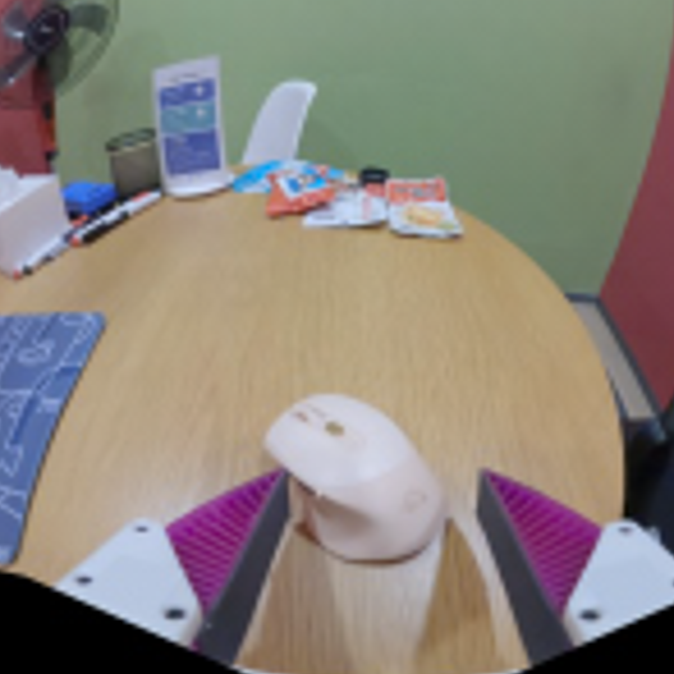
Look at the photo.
How much farther from the camera is the point at (378, 98) than the point at (373, 236) (cm)? 65.9 cm.
Depth to the point at (263, 350), please. Report lengths in cm. 30.4 cm or so.
Which of these is closer to the viewer: the point at (213, 359) or the point at (653, 382)? The point at (213, 359) is closer.
Need the farther of the point at (359, 181) and the point at (314, 405) from the camera. The point at (359, 181) is the farther one.
